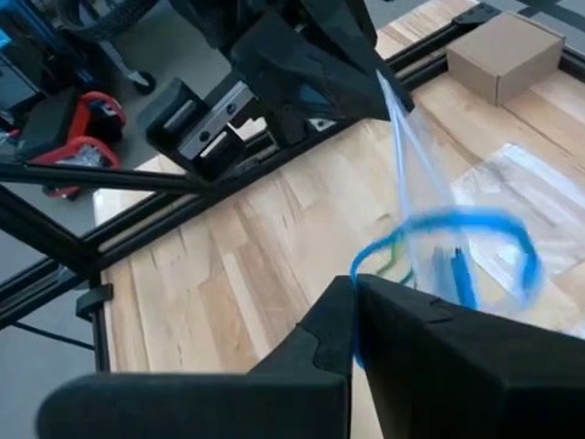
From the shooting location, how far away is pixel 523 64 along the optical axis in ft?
1.618

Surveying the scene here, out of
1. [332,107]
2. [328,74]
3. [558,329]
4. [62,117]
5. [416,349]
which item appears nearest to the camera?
[416,349]

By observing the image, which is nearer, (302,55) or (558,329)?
(302,55)

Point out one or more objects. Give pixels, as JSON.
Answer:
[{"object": "blue rubber band", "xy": [458, 249]}]

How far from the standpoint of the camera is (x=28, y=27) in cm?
207.9

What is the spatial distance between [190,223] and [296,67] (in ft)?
1.514

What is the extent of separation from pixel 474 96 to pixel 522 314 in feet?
1.065

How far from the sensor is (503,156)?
48.2cm

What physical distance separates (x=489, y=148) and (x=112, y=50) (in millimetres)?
2375

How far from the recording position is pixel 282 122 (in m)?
0.576

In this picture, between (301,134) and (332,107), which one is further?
(301,134)

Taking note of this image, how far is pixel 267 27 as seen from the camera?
0.604 ft

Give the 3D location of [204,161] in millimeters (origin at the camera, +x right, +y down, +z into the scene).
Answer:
(-50, -33, 229)

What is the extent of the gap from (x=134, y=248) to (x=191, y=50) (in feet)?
6.839

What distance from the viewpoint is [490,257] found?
41.8 cm

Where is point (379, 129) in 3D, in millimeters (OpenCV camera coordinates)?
(130, -133, 582)

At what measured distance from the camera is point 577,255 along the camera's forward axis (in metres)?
0.387

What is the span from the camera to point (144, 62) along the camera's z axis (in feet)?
8.168
